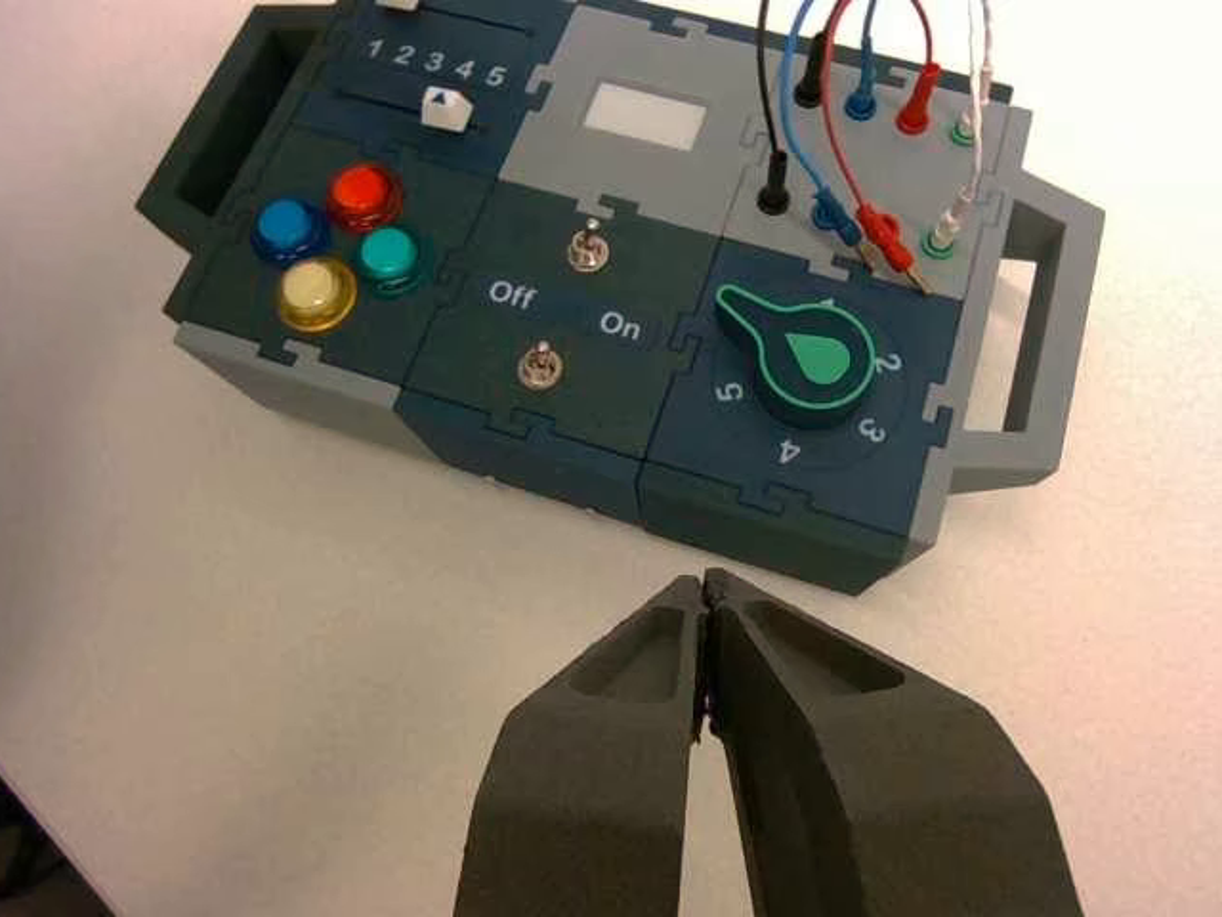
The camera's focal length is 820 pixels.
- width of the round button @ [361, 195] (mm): 28
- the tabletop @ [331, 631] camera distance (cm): 37.2
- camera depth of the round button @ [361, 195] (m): 0.328
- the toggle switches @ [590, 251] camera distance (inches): 12.9
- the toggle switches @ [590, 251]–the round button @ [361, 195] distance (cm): 9.6
